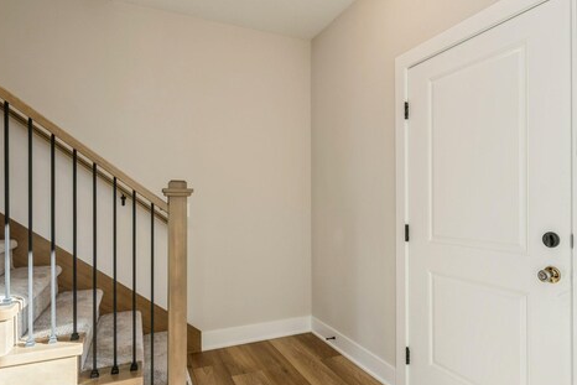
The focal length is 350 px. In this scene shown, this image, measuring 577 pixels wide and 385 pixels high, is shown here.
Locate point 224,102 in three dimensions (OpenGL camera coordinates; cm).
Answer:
(-50, 72, -287)

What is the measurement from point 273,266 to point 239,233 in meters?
0.41

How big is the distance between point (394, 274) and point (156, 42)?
7.73 ft

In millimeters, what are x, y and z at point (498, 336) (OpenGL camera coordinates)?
(939, -642, -1525)

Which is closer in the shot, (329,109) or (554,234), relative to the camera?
(554,234)

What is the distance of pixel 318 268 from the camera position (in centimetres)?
302

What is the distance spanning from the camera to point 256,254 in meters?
2.95

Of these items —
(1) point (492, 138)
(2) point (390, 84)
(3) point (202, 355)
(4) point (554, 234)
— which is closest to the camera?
(4) point (554, 234)

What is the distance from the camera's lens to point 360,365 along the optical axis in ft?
7.86

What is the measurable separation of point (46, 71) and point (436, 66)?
96.2 inches

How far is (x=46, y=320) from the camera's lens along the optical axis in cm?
187

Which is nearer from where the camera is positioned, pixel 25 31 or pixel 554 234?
pixel 554 234

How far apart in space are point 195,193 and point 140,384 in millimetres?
1447

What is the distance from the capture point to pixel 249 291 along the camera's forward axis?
292 centimetres

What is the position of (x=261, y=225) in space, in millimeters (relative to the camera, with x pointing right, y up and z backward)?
(-218, -285, -2976)

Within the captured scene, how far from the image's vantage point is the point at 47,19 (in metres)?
2.44

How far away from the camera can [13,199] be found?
2320 mm

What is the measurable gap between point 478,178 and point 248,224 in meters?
1.81

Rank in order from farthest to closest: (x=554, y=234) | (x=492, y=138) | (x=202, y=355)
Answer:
(x=202, y=355)
(x=492, y=138)
(x=554, y=234)

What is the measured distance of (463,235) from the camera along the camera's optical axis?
1.70 metres

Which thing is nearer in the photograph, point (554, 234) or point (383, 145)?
point (554, 234)

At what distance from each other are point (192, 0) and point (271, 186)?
4.85 feet

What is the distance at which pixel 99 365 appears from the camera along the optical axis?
1729mm
